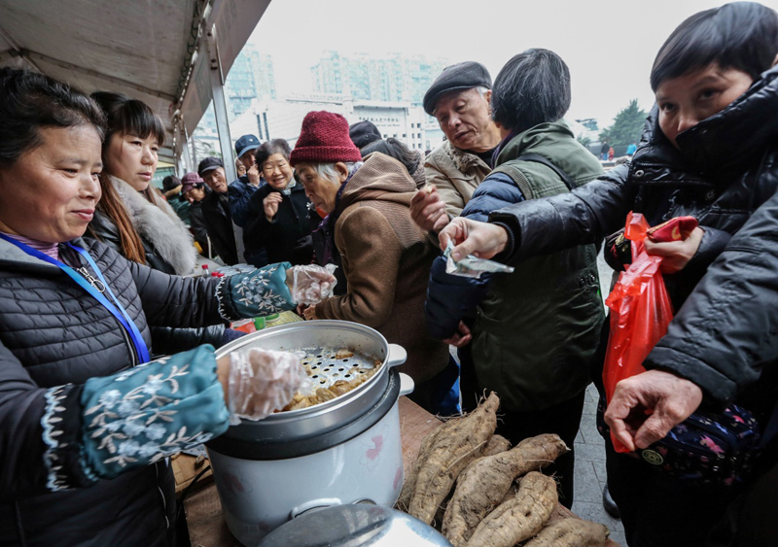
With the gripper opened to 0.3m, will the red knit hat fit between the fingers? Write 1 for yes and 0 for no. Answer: 1
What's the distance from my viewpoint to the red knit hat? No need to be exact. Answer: 1.5m, roughly.
